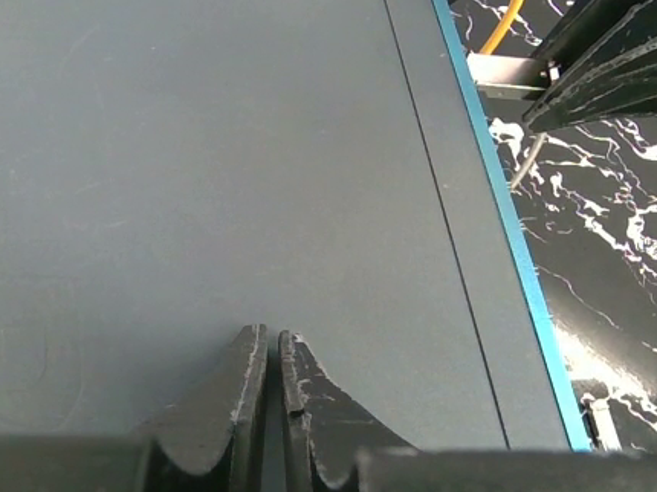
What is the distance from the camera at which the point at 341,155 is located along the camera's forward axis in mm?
179

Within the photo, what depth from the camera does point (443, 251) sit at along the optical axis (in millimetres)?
171

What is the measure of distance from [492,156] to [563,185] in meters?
0.401

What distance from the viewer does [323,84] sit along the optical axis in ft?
0.619

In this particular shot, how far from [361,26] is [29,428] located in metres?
0.155

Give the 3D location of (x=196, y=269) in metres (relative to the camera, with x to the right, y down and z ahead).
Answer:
(-0.036, 0.006, 0.159)

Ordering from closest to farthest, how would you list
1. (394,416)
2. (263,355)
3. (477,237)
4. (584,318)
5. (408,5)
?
(263,355), (394,416), (477,237), (408,5), (584,318)

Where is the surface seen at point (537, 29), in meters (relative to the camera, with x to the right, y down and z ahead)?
(0.201, -0.209, 0.600)

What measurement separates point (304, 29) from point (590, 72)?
0.099 metres

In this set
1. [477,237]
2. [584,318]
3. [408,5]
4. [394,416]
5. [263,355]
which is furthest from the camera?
[584,318]

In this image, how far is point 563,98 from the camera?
22.7 centimetres

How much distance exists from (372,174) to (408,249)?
2.5 centimetres

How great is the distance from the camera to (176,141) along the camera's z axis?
0.570 ft

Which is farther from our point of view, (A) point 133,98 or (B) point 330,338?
(A) point 133,98

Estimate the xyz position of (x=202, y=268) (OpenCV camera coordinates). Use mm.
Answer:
(-34, 6, 159)

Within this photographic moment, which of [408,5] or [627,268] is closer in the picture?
[408,5]

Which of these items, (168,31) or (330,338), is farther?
(168,31)

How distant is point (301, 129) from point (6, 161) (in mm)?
85

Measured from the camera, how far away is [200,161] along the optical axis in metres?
0.173

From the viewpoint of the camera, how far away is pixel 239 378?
107 mm

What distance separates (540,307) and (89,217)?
0.414 feet

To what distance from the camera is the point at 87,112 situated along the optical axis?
173 millimetres

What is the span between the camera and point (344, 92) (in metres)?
0.188
